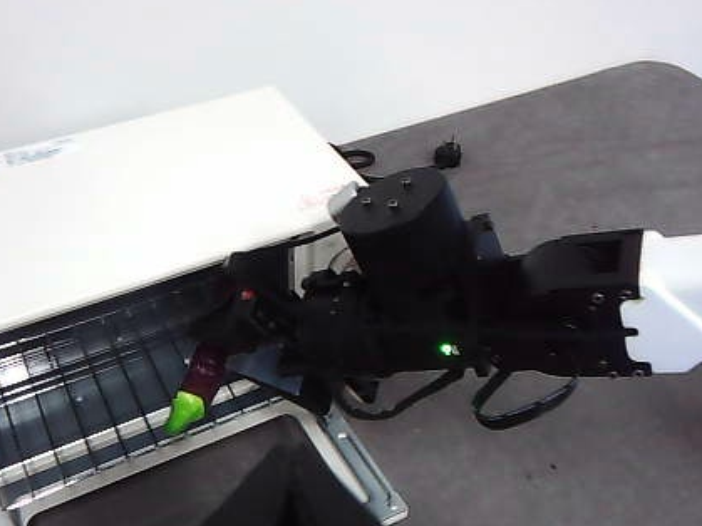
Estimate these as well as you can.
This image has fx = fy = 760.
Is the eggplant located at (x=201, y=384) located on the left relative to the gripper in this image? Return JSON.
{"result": true}
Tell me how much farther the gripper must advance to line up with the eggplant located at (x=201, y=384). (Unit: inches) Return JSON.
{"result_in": 15.9}
